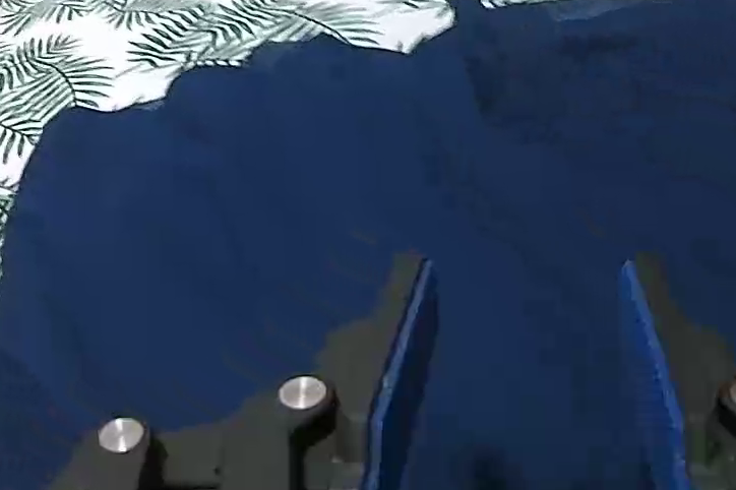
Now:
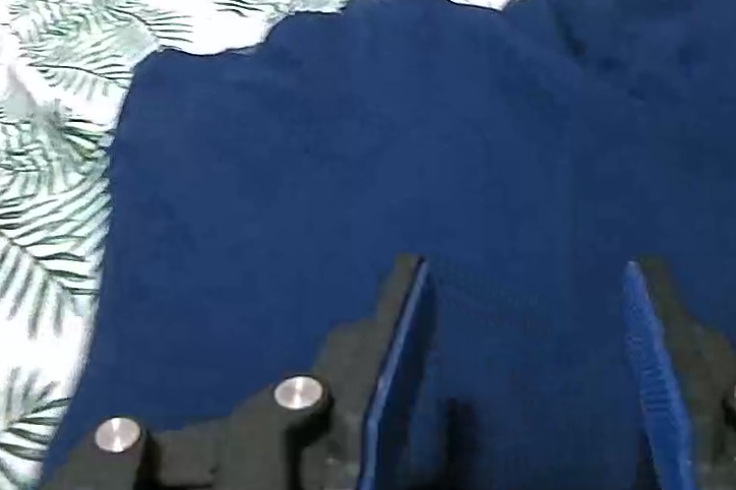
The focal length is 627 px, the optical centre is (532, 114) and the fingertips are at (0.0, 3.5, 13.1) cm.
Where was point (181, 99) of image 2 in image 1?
[84, 159]
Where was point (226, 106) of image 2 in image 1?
[128, 164]
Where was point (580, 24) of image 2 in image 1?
[489, 63]
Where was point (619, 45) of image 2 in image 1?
[532, 82]
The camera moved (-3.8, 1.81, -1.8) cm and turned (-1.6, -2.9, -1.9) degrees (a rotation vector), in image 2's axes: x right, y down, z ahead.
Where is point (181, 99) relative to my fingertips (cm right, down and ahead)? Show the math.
Same point in image 1: (84, 159)
Lens distortion: too large to triangulate
Estimated depth ≈ 29.0 cm
Right of the camera ≈ -18.3 cm
Down from the camera ≈ -0.8 cm
From the fingertips = (right, down, depth) - fingertips = (-18.3, -0.8, 29.0) - (0.0, 3.5, 13.1) = (-18.3, -4.3, 15.9) cm
Between the fingers? no
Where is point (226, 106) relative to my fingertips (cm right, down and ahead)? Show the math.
Same point in image 1: (128, 164)
Lens distortion: too large to triangulate
Estimated depth ≈ 28.3 cm
Right of the camera ≈ -15.1 cm
Down from the camera ≈ -0.4 cm
From the fingertips = (right, down, depth) - fingertips = (-15.1, -0.4, 28.3) - (0.0, 3.5, 13.1) = (-15.1, -3.9, 15.2) cm
Between the fingers? no
